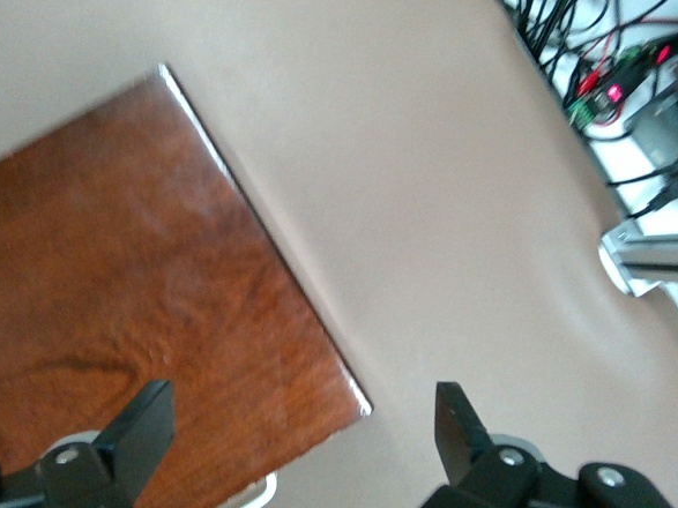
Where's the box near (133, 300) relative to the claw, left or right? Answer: left
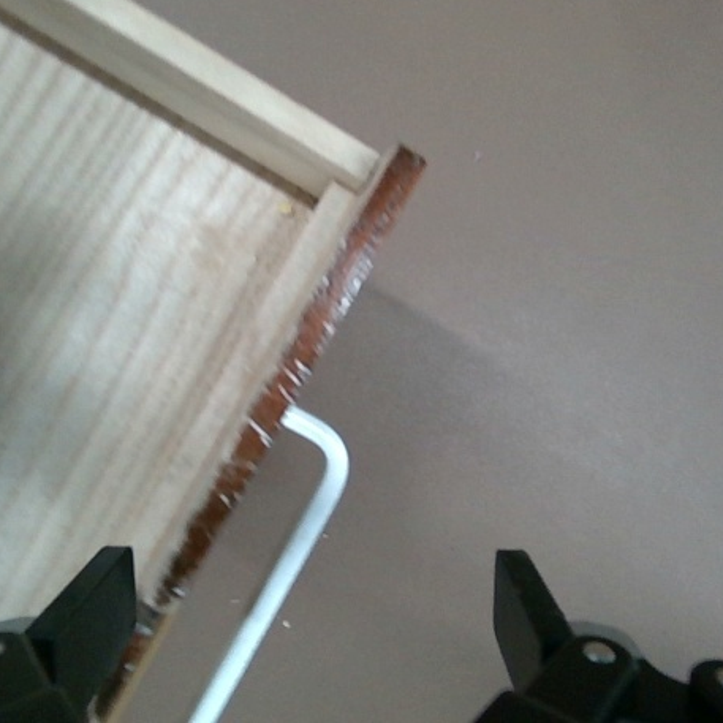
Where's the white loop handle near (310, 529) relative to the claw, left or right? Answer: left
